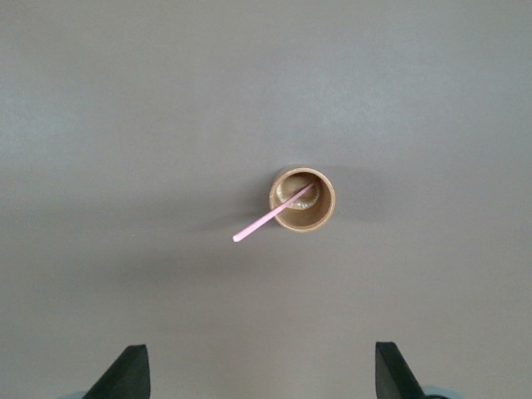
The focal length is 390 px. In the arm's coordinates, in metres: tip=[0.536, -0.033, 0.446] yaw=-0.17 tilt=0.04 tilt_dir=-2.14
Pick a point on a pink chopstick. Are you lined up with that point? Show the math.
Pink chopstick: at (279, 208)
Going straight down, the gripper lands at: (280, 219)
Gap right in the image ≈ -0.001 m
Gap up in the image ≈ 0.012 m
Image right, in the arm's axes = (cos(yaw), sin(yaw)) = (cos(-0.17), sin(-0.17)) = (0.986, -0.169)
Image up, in the arm's axes = (-sin(yaw), cos(yaw)) = (0.169, 0.986)
Move = gap right × image right + gap up × image up = -0.001 × (0.986, -0.169) + 0.012 × (0.169, 0.986) = (0.001, 0.012) m
Goal = tip + move = (0.536, -0.033) + (0.001, 0.012) = (0.537, -0.021) m
Distance to move = √(0.001² + 0.012²) = 0.012 m
Lined up (within 0.02 m)? 0.012 < 0.02, so yes
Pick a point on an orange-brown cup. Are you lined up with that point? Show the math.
Orange-brown cup: at (310, 212)
Going straight down, the gripper lands at: (280, 219)
Gap right in the image ≈ 0.041 m
Gap up in the image ≈ -0.005 m
Image right, in the arm's axes = (cos(yaw), sin(yaw)) = (cos(-0.17), sin(-0.17)) = (0.986, -0.169)
Image up, in the arm's axes = (-sin(yaw), cos(yaw)) = (0.169, 0.986)
Move = gap right × image right + gap up × image up = 0.041 × (0.986, -0.169) + (-0.005) × (0.169, 0.986) = (0.040, -0.012) m
Goal = tip + move = (0.536, -0.033) + (0.040, -0.012) = (0.576, -0.045) m
Distance to move = √(0.040² + (-0.012)²) = 0.042 m
Lined up (within 0.02 m)? 0.042 ≥ 0.02, so no
